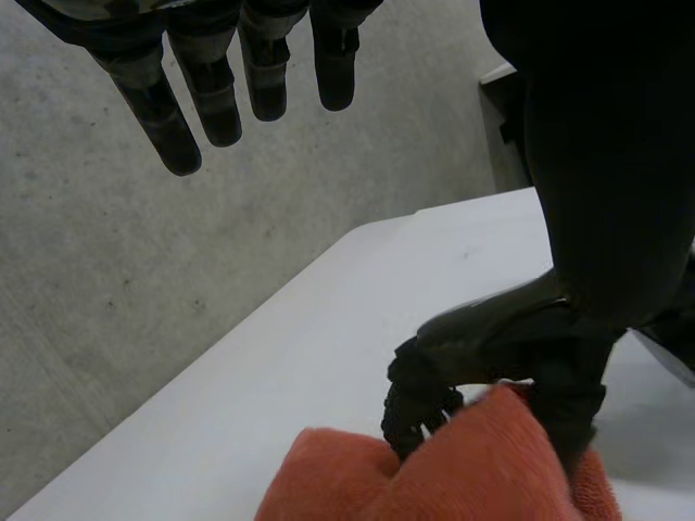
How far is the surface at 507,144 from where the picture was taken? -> roughly 71.9 inches
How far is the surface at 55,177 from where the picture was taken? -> roughly 23.0 inches
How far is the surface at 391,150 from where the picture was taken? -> roughly 46.4 inches
